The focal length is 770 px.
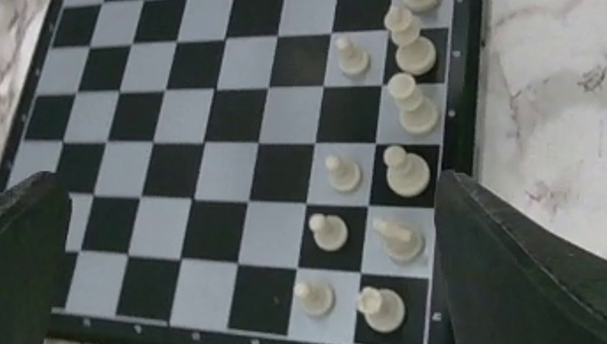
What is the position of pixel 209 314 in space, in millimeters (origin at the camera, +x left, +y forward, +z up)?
(46, 377, -68)

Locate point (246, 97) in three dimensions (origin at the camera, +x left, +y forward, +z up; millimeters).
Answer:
(31, 412, 41)

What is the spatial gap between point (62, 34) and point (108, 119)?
8.0 cm

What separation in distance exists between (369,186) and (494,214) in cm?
24.8

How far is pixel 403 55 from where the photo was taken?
37.6 centimetres

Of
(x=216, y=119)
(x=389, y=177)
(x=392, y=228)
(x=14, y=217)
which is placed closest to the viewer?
(x=14, y=217)

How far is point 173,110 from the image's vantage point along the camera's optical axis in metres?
0.426

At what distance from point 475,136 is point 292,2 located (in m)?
0.128

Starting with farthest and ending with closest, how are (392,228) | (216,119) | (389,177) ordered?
(216,119) > (389,177) > (392,228)

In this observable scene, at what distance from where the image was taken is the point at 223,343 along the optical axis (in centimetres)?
36.9

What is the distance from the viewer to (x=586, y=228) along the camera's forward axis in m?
0.343

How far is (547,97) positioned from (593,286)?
0.962 ft

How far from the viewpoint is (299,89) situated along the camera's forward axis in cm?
40.1

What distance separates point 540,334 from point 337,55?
318 millimetres

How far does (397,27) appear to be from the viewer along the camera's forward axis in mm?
346

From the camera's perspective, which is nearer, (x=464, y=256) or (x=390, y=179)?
(x=464, y=256)

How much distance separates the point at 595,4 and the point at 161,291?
0.260m

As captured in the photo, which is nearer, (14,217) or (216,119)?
(14,217)

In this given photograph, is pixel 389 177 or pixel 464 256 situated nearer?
pixel 464 256

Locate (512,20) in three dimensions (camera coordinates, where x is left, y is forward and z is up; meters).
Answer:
(-0.107, 0.389, 0.078)

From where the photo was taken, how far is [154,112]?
16.96 inches

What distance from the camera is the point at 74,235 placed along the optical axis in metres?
0.422

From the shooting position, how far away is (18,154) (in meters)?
0.458
